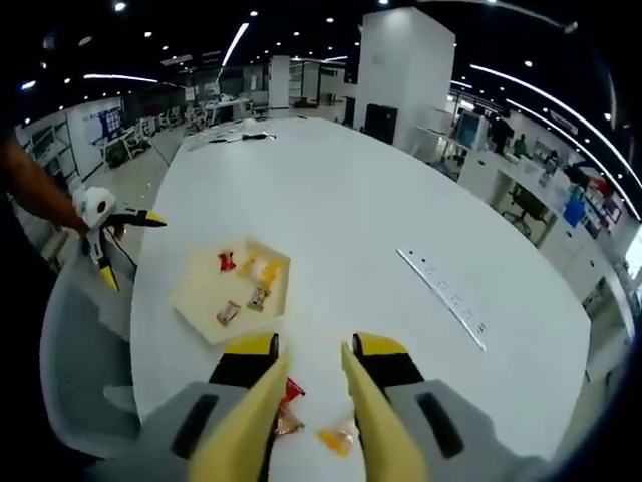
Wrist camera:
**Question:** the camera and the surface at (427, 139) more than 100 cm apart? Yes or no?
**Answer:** Yes.

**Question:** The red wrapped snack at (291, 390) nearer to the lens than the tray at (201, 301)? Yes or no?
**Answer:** Yes.

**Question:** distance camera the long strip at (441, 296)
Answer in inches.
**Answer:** That's 14.0 in.

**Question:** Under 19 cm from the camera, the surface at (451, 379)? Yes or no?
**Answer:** No.

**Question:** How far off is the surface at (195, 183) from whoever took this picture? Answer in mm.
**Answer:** Depth: 658 mm.

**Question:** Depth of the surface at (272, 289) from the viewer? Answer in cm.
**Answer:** Roughly 35.0 cm.

